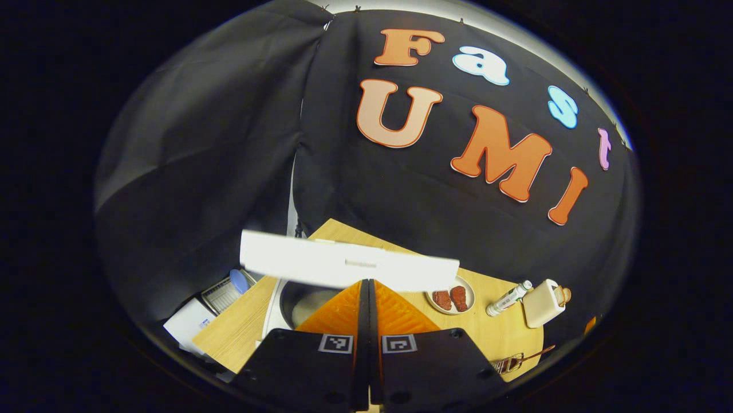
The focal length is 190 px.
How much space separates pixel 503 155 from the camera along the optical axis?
49.3 cm

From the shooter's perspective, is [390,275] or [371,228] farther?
[371,228]

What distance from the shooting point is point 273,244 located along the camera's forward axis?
6.75 inches

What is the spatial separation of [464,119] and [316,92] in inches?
26.64

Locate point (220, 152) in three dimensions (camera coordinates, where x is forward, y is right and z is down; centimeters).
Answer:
(46.4, -51.5, -23.3)

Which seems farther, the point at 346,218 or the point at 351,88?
the point at 346,218

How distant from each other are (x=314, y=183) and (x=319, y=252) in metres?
0.87

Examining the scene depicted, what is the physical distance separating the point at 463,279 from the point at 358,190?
642mm

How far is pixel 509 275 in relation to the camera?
2.187ft

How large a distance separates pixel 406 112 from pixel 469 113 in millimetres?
243

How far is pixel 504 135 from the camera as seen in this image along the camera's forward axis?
45.7 centimetres

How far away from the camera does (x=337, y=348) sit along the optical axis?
0.06 meters

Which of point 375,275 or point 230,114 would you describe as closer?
point 375,275

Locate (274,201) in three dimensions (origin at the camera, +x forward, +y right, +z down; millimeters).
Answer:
(905, -498, -61)

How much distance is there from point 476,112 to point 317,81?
72.0cm

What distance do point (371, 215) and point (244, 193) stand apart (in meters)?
0.60

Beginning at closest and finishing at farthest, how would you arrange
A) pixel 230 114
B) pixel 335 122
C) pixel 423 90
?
1. pixel 230 114
2. pixel 423 90
3. pixel 335 122

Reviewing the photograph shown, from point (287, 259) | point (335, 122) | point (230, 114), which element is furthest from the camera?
point (335, 122)

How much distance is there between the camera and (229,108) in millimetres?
394

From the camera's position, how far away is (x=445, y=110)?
0.52m

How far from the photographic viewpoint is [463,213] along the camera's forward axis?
25.67 inches

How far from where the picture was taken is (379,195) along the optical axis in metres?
0.81

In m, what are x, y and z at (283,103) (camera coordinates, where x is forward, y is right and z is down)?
(0.630, -0.372, -0.549)
